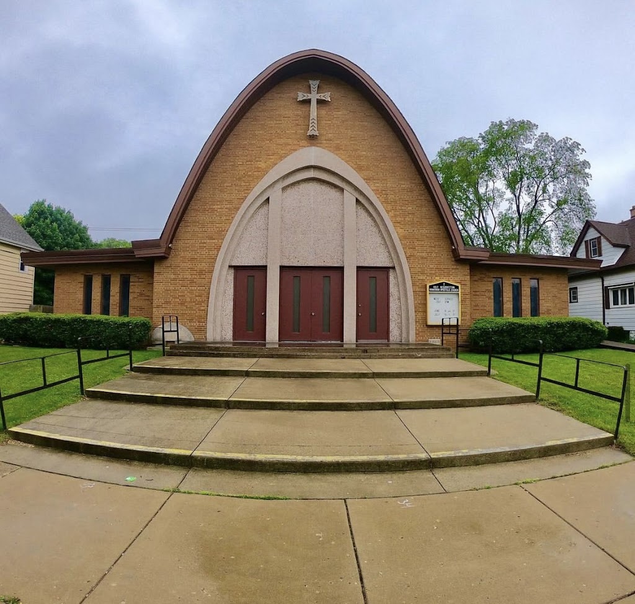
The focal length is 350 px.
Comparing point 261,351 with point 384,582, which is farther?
point 261,351

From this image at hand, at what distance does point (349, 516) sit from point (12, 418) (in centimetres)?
501

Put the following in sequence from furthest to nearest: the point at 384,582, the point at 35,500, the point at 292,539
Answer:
1. the point at 35,500
2. the point at 292,539
3. the point at 384,582

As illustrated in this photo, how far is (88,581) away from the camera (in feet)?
7.31

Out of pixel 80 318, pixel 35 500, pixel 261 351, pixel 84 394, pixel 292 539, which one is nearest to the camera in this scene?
pixel 292 539

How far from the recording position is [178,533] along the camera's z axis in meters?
2.71

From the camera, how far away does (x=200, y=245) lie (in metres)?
12.0

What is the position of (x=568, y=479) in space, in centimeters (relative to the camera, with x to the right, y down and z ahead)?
(262, 185, 364)

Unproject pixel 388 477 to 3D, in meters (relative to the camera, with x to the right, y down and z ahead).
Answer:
(0.75, 1.84, 3.67)

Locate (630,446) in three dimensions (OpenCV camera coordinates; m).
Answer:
(3.89, 1.79, 4.32)

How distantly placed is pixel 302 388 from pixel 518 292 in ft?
35.5

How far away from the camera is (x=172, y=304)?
1174cm

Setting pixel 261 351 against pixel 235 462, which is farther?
pixel 261 351

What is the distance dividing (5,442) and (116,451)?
5.49ft

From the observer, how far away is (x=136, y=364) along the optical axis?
7.91m

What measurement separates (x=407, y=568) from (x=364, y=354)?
7164 millimetres

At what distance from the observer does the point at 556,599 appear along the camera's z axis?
84.0 inches

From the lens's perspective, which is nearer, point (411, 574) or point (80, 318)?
point (411, 574)

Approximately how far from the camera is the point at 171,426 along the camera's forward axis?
469 cm

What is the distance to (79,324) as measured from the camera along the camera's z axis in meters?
11.1

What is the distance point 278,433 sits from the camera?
14.7 feet

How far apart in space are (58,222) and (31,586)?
133ft

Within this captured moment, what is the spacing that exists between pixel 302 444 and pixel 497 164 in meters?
28.7
